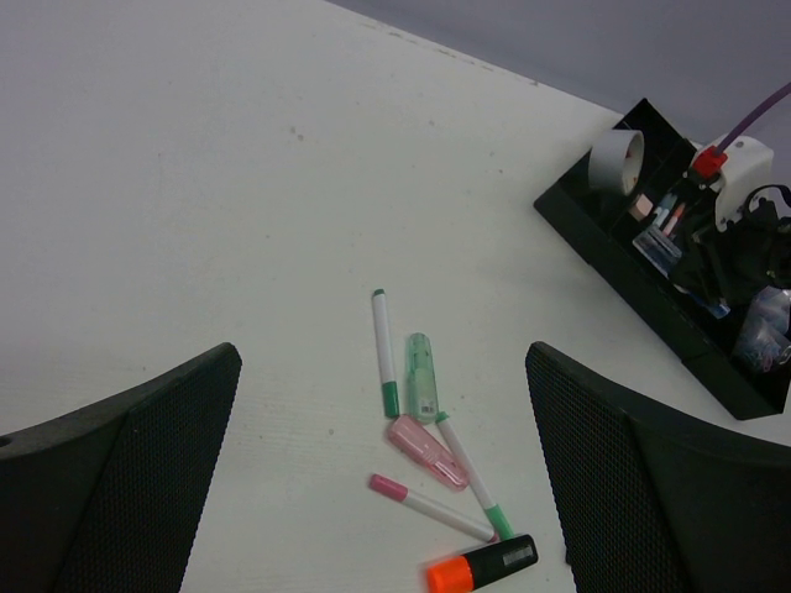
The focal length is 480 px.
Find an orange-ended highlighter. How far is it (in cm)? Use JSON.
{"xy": [482, 563], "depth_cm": 38.9}
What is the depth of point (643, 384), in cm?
56.5
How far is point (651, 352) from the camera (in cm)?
59.3
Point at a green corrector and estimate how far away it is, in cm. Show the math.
Location: (422, 377)
Edge pixels: (422, 334), (422, 424)
Size in the image = 424 - 334 = 90 px
Real size ≈ 8.6 cm
Depth = focal length * real size / size in the image = 480 * 8.6 / 90 = 45.9 cm
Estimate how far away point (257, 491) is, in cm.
36.1
